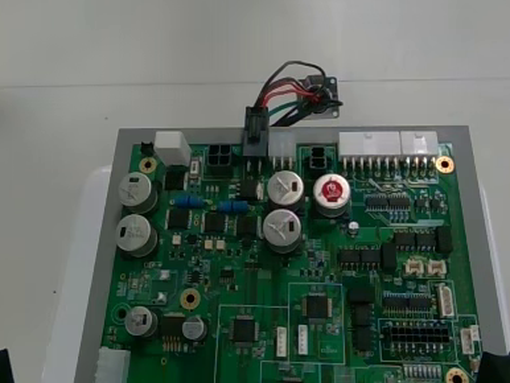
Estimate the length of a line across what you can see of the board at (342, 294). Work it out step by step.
Real size ≈ 17.5 cm
Endpoints: (111, 283), (475, 301)
Size in pixels = √((475 − 111)² + (301 − 283)²) = 364 px
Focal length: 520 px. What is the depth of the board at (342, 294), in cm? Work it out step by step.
Depth = focal length × real size / size in pixels = 520 × 17.5 / 364 = 25.0 cm
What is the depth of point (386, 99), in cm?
45.2
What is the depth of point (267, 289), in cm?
25.1
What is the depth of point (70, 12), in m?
0.550
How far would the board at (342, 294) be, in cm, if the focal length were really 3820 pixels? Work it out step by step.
Depth = focal length × real size / size in pixels = 3820 × 17.5 / 364 = 183.7 cm
